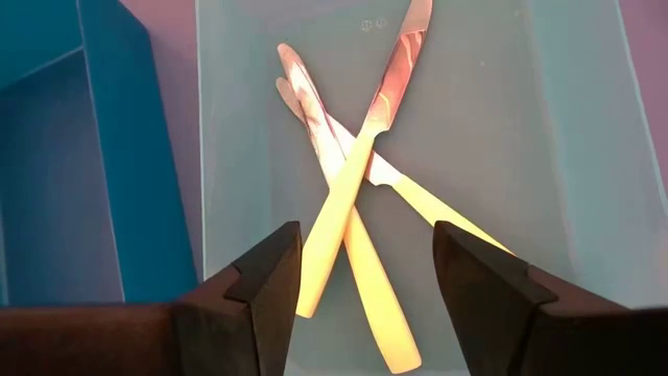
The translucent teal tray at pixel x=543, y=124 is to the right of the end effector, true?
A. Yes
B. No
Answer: A. Yes
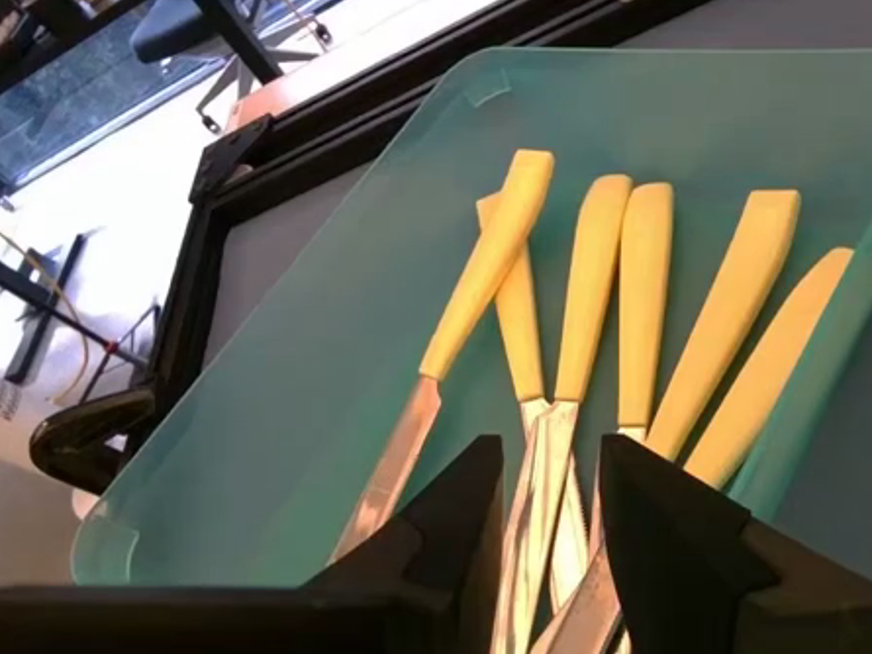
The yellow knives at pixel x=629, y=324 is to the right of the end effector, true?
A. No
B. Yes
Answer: B. Yes
